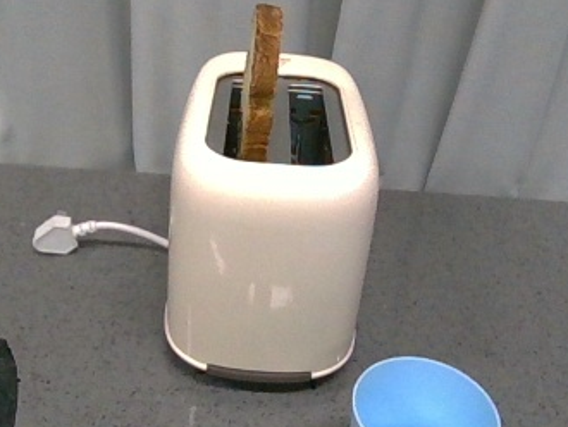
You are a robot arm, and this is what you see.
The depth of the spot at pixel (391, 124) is 69.9 cm.
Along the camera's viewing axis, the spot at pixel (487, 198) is 74.4 cm out.
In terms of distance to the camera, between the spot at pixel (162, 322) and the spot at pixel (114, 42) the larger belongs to the spot at pixel (114, 42).
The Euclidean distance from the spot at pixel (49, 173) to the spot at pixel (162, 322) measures 27.5 cm.
